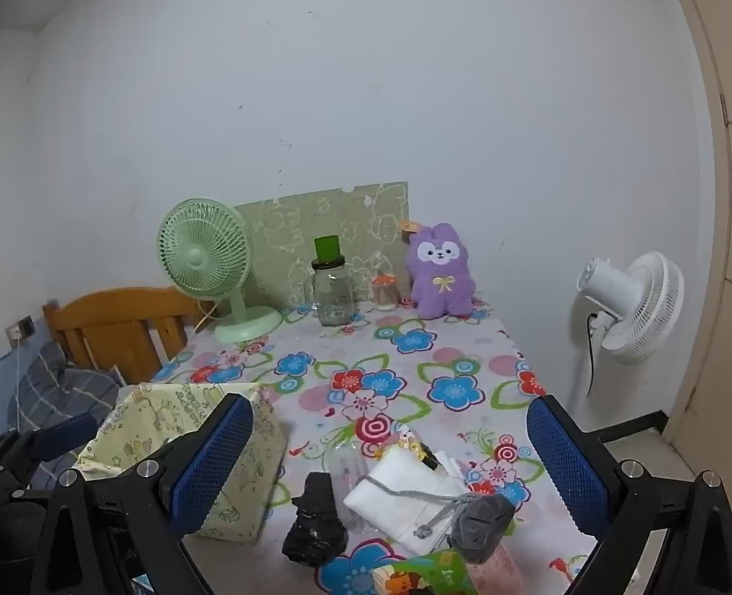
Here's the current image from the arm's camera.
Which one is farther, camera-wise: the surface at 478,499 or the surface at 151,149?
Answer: The surface at 151,149.
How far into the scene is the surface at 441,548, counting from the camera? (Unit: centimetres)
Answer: Approximately 21.7 centimeters.
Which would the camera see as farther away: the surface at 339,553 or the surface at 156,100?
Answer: The surface at 156,100.
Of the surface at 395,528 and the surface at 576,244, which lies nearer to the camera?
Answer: The surface at 395,528.
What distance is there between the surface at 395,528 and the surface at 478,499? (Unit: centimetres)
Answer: Approximately 7.6 centimeters.
